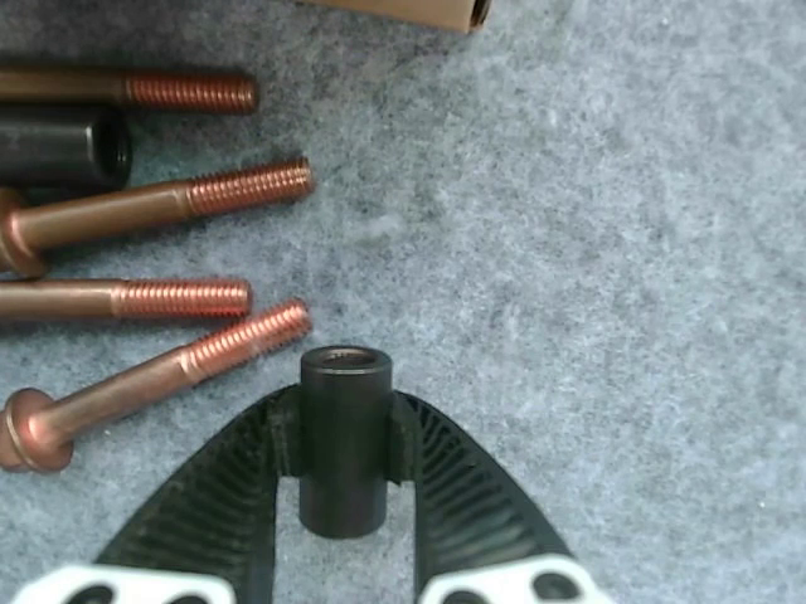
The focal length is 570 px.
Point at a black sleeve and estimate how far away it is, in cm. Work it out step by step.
Pixel: (344, 434)
Edges: (346, 345), (346, 537)
Span in pixels = 537 − 345 = 192 px
Actual span ≈ 3.9 cm
Distance from the camera = focal length × actual span ÷ span in pixels = 570 × 3.9 ÷ 192 = 11.6 cm
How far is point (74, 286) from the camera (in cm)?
13.2
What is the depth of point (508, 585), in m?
0.08
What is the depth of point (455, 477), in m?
0.10
